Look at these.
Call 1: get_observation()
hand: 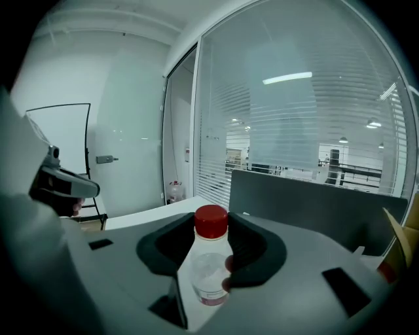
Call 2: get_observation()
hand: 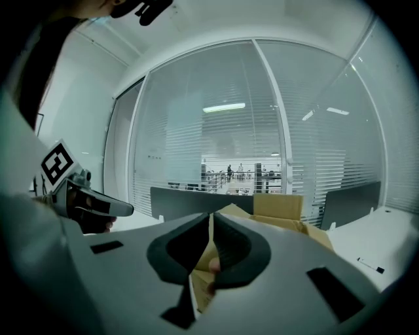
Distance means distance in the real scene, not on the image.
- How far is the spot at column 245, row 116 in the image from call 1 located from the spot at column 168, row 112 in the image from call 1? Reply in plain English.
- Roughly 1.624 m in a straight line.
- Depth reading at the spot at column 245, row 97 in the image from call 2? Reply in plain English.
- 0.543 m or so.
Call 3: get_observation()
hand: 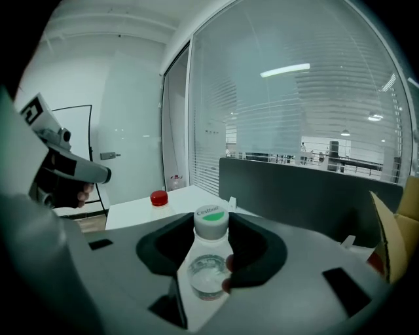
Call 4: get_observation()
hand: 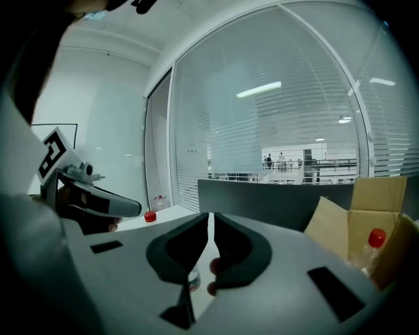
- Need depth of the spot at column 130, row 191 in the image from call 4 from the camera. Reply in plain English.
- 1.230 m from the camera.
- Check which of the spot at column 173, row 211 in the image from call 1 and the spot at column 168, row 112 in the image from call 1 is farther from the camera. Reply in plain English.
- The spot at column 168, row 112 in the image from call 1 is further.
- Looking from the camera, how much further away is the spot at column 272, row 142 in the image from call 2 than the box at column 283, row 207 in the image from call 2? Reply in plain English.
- Close to 0.224 m.
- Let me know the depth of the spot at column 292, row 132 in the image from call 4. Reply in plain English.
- Close to 0.348 m.
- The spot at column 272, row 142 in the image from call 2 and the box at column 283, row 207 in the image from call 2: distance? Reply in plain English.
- About 0.365 m, straight-line.
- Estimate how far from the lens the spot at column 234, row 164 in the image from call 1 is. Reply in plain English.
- Its depth is about 0.547 m.
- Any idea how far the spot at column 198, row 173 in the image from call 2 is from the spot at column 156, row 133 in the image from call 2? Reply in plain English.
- Somewhere around 0.503 m.
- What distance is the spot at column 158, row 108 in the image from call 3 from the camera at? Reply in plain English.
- Roughly 1.376 m from the viewpoint.
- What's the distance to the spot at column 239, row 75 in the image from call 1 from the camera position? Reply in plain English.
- I'd estimate 0.449 m.
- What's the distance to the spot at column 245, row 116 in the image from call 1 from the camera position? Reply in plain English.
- 0.472 m from the camera.
